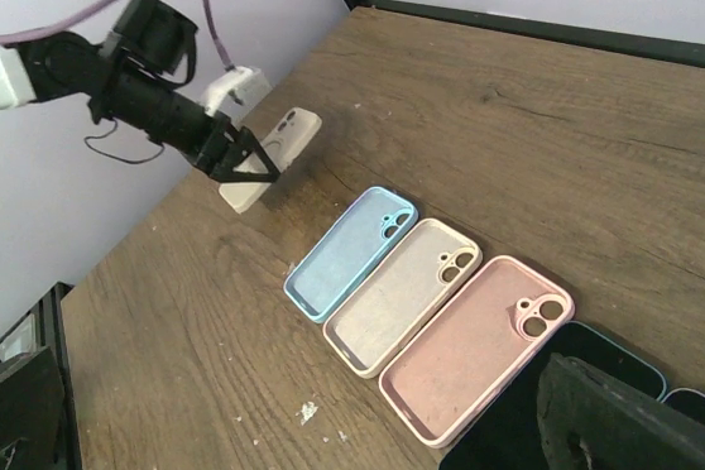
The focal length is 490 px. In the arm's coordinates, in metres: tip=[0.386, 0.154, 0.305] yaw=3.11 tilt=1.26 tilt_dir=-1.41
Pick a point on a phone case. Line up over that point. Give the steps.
Phone case: at (431, 263)
Spot straight below the gripper: below the image
Offset right in the image: about -0.037 m
Offset up in the image: about 0.234 m
Image right, in the arm's axes = (cos(yaw), sin(yaw)) = (cos(3.11), sin(3.11)) = (-1.000, 0.032)
Image up, in the arm's axes = (-sin(yaw), cos(yaw)) = (-0.032, -1.000)
Move = offset right * image right + offset up * image up = -0.037 * (-1.000, 0.032) + 0.234 * (-0.032, -1.000) = (0.030, -0.235) m
Target = tip + move = (0.386, 0.154) + (0.030, -0.235) = (0.416, -0.081) m
Distance to move = sqrt(0.030^2 + (-0.235)^2) = 0.237 m
Lined up before the move (within 0.02 m)? 0.237 >= 0.02, so no
